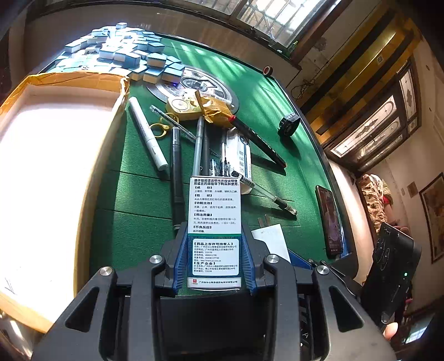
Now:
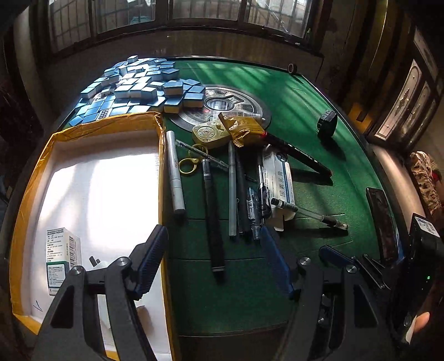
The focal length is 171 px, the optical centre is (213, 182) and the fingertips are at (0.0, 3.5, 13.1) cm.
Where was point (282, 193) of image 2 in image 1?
[241, 169]
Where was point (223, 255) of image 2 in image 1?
[184, 214]
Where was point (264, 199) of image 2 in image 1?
[225, 171]
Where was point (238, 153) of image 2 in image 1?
[206, 129]
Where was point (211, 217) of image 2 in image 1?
[176, 178]
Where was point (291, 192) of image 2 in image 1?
[249, 171]
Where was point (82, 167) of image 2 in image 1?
[46, 113]
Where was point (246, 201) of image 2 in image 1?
[209, 169]
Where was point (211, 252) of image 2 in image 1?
[173, 210]
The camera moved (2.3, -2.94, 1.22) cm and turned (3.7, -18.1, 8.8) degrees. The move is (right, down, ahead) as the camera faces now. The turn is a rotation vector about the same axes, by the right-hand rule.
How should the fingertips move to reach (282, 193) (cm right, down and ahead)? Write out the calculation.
In image 1: (241, 169)
Lens distortion: small
With the camera's turn undone = (241, 169) rotated by (-3.7, 18.1, -8.8) degrees = (299, 170)
Shift in y = 170 - 193 = -23 px
Pixels from centre = 170 - 182 = -12 px
Depth = (focal length * move down - pixels from centre * move ahead) / shift = (171 * (-2.94) - (-12) * 1.22) / (-23) = (-502.74 - (-14.64)) / (-23) = -488.1 / (-23) = 21.2 cm
Right of the camera ~ 9.0 cm
Down from the camera ~ 1.4 cm
Offset = (right, down, depth) - fingertips = (9.0, 1.4, 21.2) - (0.0, 3.5, 13.1) = (9.0, -2.1, 8.1) cm
Would closing now pinch that exact spot? no
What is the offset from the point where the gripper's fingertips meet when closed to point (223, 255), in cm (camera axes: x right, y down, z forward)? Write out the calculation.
In image 1: (184, 214)
Lens distortion: too large to triangulate
Depth by eye ~ 16.8 cm
Right of the camera ~ 1.1 cm
Down from the camera ~ 7.6 cm
Offset = (right, down, depth) - fingertips = (1.1, 7.6, 16.8) - (0.0, 3.5, 13.1) = (1.1, 4.1, 3.7) cm
Would closing now pinch that exact spot? no
